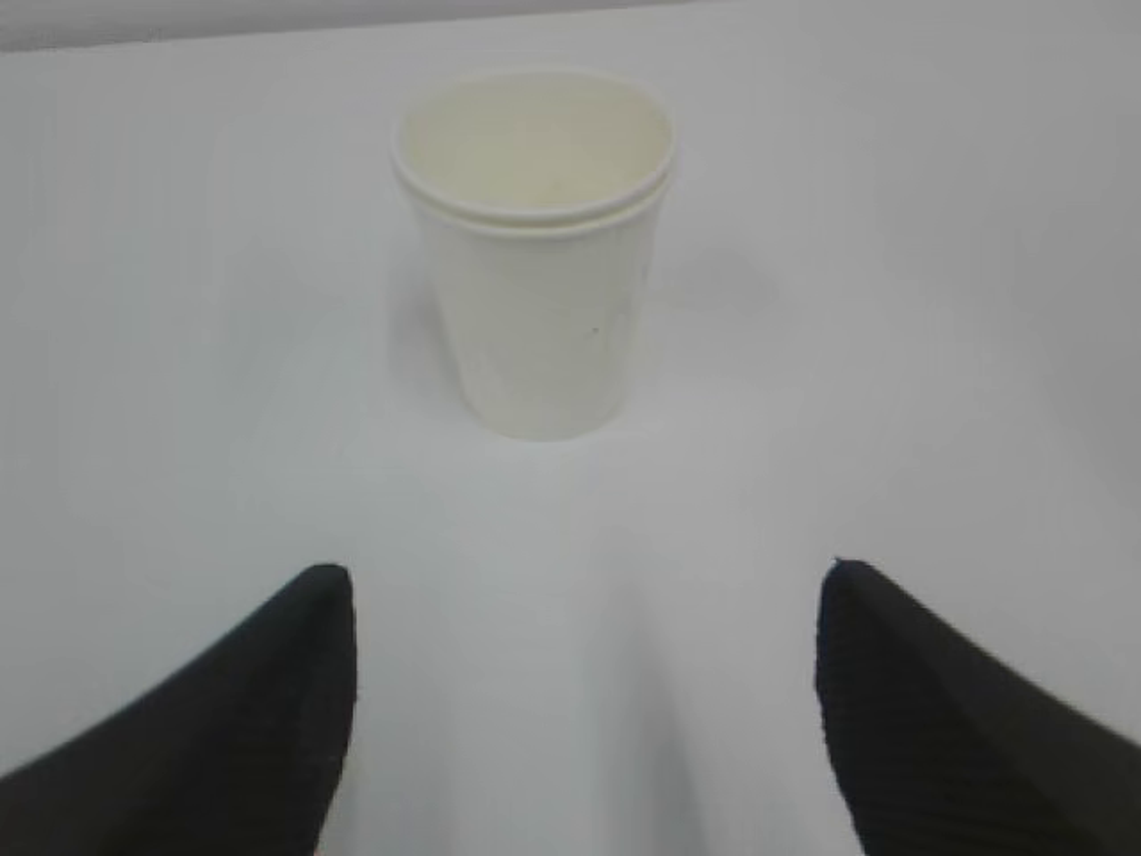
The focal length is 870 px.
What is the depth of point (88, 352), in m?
0.29
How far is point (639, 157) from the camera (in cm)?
23.6
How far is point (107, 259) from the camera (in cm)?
32.8
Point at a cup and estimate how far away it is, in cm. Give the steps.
Position in the image: (532, 173)
Edge pixels: (533, 70), (533, 437)
Size in the image = 437 - 70 = 367 px
Real size ~ 10.4 cm
Distance from the camera = focal length * real size / size in the image = 870 * 10.4 / 367 = 24.7 cm
